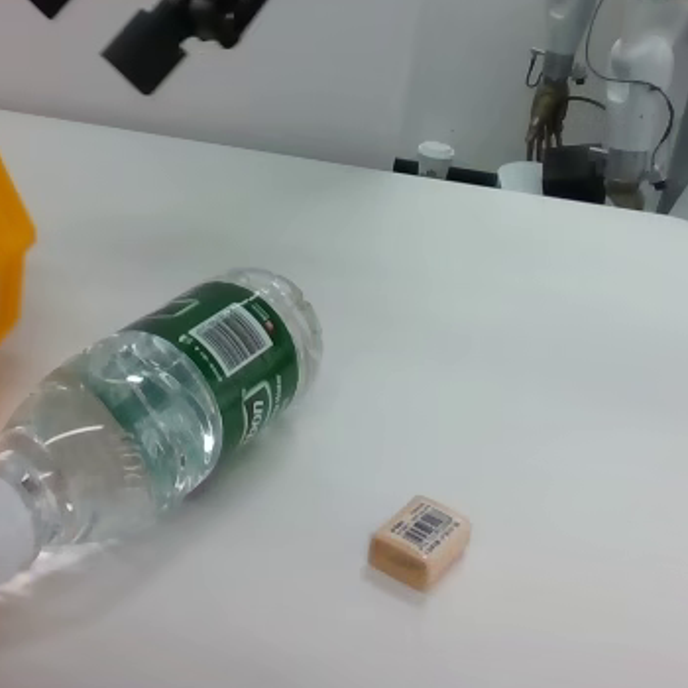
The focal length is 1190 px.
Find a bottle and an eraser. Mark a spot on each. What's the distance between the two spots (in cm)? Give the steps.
Bottle: at (138, 419), depth ≈ 37.9 cm
Eraser: at (417, 547), depth ≈ 38.6 cm
Gap across the image ≈ 9.9 cm
Depth gap = 38.6 - 37.9 = 0.7 cm
Straight-line distance = √(gap across the image² + depth gap²) = √(9.9² + 0.7²) = 9.9 cm
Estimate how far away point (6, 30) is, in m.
0.783
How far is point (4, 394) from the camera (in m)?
0.473
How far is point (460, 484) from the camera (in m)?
0.450
